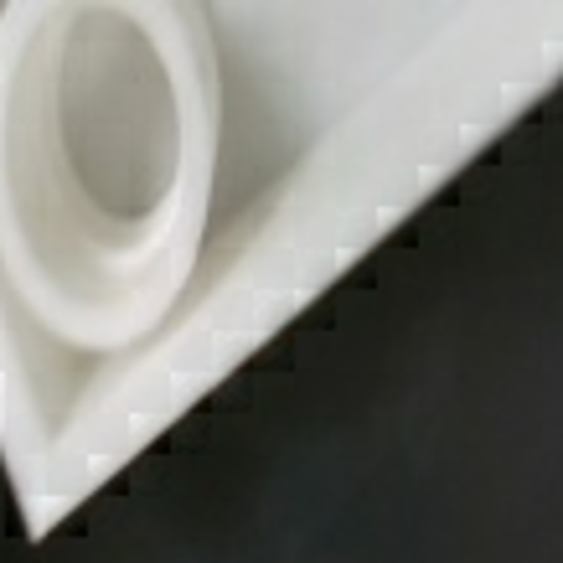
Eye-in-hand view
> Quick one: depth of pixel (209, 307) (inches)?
5 in
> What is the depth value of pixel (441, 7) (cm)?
14 cm
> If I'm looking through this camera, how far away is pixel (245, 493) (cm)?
15 cm
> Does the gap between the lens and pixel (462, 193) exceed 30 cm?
nope
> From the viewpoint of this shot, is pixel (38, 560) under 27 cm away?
yep
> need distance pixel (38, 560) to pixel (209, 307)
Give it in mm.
61 mm
